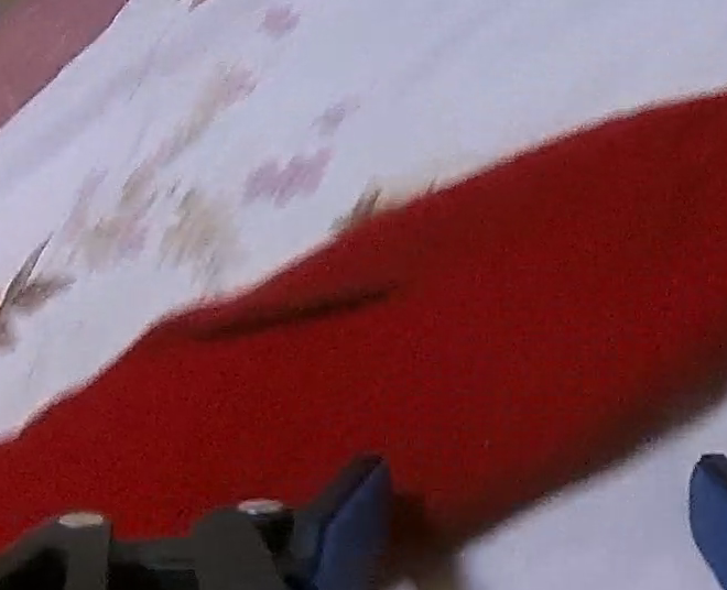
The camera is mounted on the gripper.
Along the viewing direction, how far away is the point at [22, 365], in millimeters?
Close to 302 mm.
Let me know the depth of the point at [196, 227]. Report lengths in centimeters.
It's roughly 28.8 cm from the lens.
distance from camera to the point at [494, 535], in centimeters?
15.8 cm, roughly.
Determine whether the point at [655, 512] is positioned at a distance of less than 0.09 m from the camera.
No.
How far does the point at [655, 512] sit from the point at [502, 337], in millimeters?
Around 56 mm, point to point.
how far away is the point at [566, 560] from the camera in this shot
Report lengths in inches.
5.8 in, roughly.
